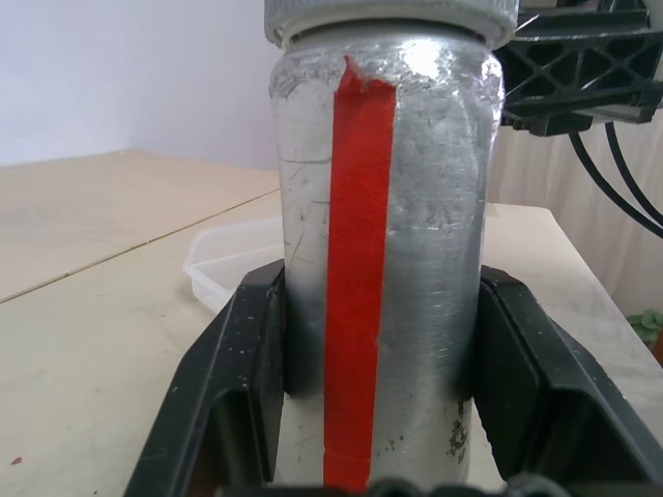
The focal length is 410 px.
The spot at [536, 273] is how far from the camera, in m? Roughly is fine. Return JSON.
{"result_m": 0.32}
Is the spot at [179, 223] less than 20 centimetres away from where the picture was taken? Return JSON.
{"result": false}
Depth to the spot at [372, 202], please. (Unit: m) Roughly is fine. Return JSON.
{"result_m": 0.06}
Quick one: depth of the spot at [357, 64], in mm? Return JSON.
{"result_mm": 61}
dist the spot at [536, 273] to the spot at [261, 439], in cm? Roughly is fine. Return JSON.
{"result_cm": 31}
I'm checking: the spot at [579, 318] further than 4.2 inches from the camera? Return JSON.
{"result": true}
